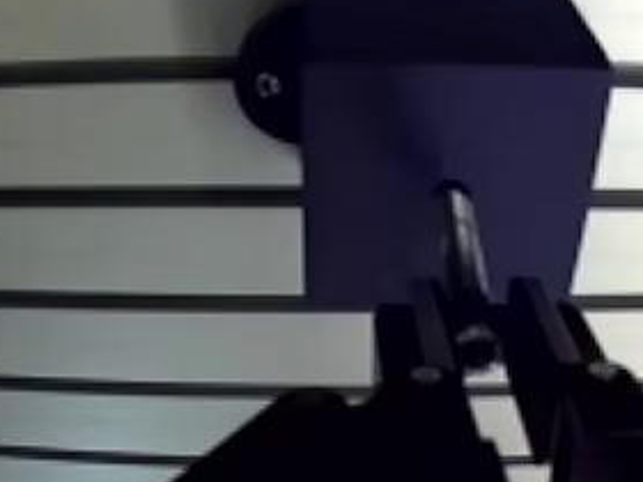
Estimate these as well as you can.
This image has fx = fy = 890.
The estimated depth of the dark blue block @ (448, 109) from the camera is 8 inches.
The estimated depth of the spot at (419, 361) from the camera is 6 inches.
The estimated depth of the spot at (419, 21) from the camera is 9 inches.
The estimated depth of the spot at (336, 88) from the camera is 8 inches.
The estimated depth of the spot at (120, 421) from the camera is 15 inches.
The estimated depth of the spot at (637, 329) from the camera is 14 inches.
